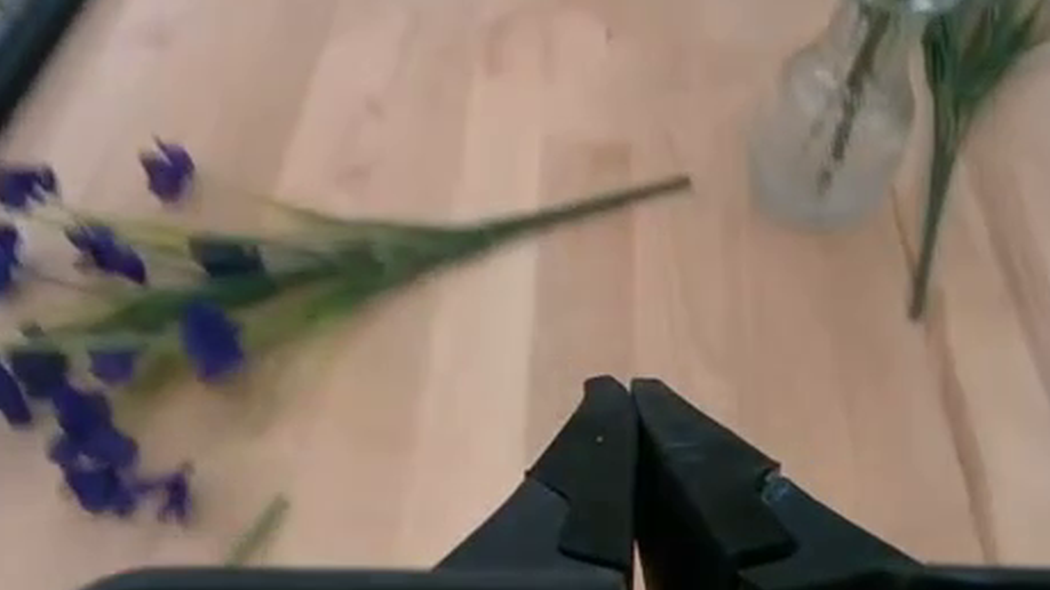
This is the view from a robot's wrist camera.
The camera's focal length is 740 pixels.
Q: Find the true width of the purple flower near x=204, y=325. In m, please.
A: ~0.023 m
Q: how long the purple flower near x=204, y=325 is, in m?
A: ~0.033 m
